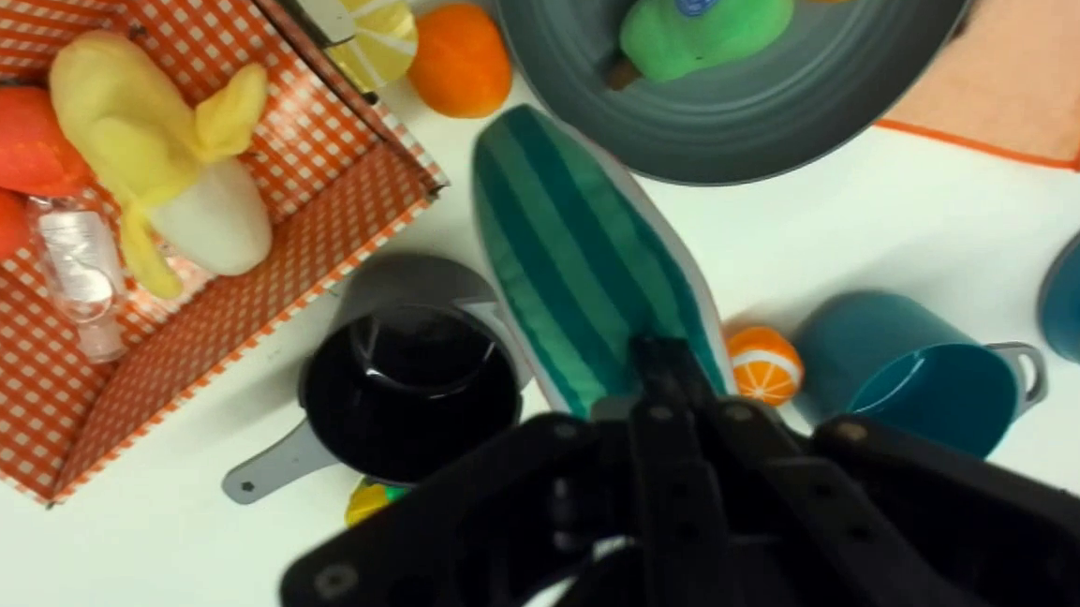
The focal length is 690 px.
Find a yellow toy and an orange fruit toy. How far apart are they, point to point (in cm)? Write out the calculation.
Yellow toy: at (146, 140), depth ≈ 30.6 cm
Orange fruit toy: at (459, 73), depth ≈ 33.4 cm
Offset across the image ≈ 14.2 cm
Depth offset = 33.4 − 30.6 = 2.8 cm
Straight-line distance = √(offset across the image² + depth offset²) = √(14.2² + 2.8²) = 14.5 cm
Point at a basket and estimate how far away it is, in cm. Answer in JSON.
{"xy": [42, 412], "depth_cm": 36.5}
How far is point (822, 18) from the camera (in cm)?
37.9
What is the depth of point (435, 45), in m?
0.331
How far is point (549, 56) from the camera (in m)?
0.360
